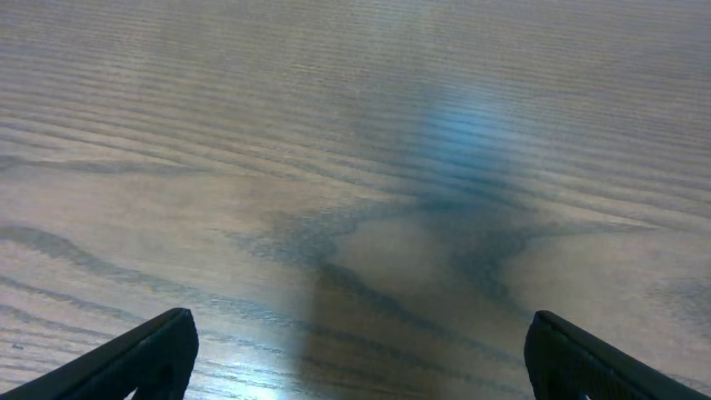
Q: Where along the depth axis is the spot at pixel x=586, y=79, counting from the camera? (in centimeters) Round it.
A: 23 centimeters
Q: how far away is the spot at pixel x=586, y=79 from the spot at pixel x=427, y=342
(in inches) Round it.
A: 8 inches
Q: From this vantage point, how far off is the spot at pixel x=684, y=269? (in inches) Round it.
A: 7 inches
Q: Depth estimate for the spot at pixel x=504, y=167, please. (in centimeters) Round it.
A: 21 centimeters
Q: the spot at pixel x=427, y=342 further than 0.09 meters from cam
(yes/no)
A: yes
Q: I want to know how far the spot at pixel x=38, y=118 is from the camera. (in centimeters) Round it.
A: 22 centimeters
